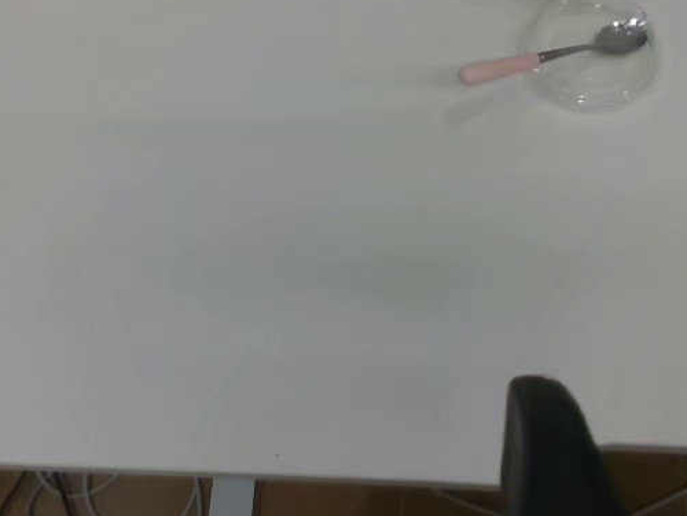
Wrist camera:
Is the spot at (378, 435) less than 80 centimetres from the camera?
[1] Yes [2] No
1
Is the spot at (79, 449) less than 95 centimetres from the camera?
[1] Yes [2] No
1
Is the spot at (260, 102) less than 34 centimetres from the camera?
[1] No [2] Yes
1
Is the spot at (267, 464) less than 90 centimetres from the camera?
[1] No [2] Yes
2
Is the spot at (564, 125) less than 23 centimetres from the camera?
[1] Yes [2] No
2
Is the spot at (114, 285) less than 80 centimetres from the camera?
[1] No [2] Yes
2
please estimate depth for the spot at (48, 330)
[1] 22.3 centimetres [2] 49.2 centimetres [3] 15.0 centimetres [4] 33.1 centimetres
2
The spot at (114, 285) is how far from the spot at (378, 435)?
[1] 17.9 centimetres [2] 31.1 centimetres [3] 10.3 centimetres
1
